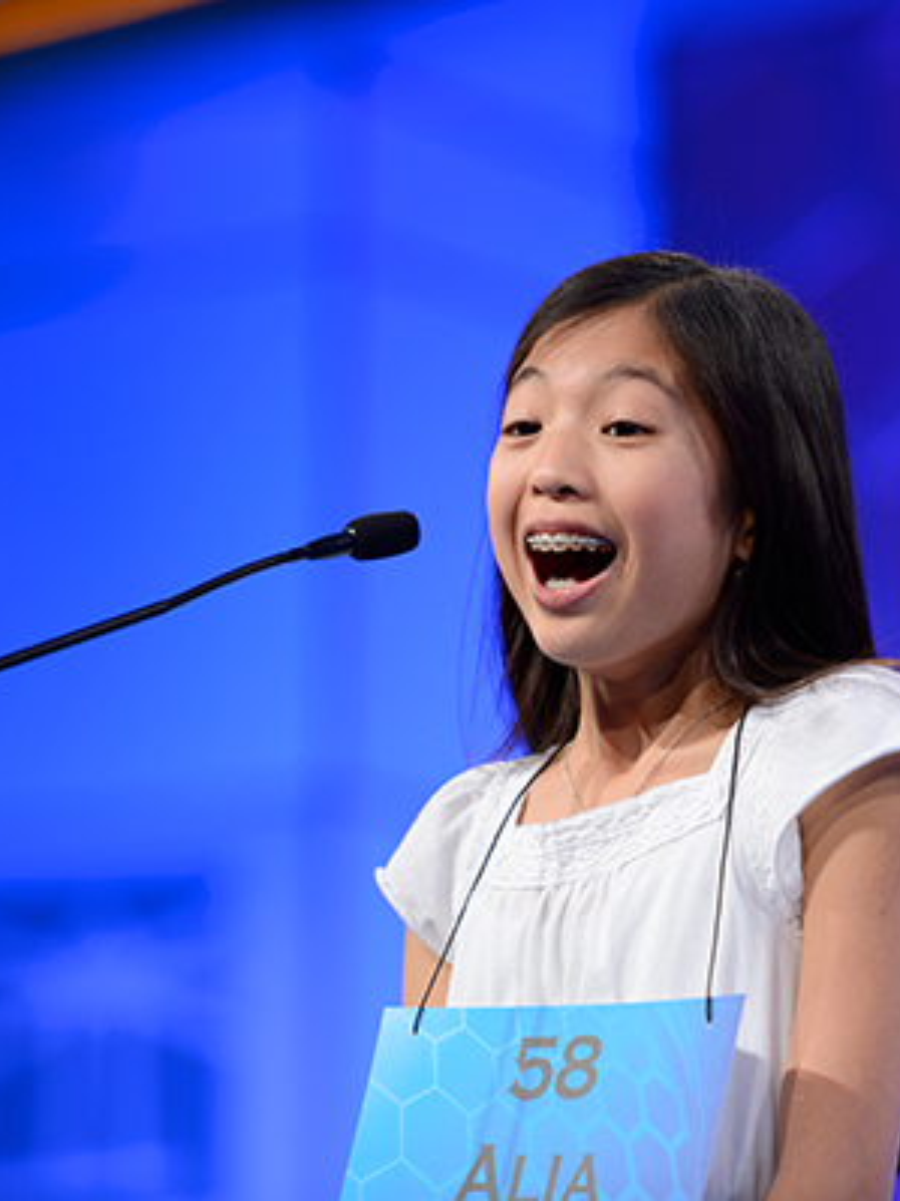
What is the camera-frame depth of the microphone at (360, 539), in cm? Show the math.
Edges: (300, 550), (421, 534)
Actual size across the view ≈ 5.5 cm
Size in the image = √((421 − 300)² + (550 − 534)²) = 122 px
Focal length ≈ 7150 px
Distance = focal length × actual size ÷ size in the image = 7150 × 5.5 ÷ 122 = 322.3 cm
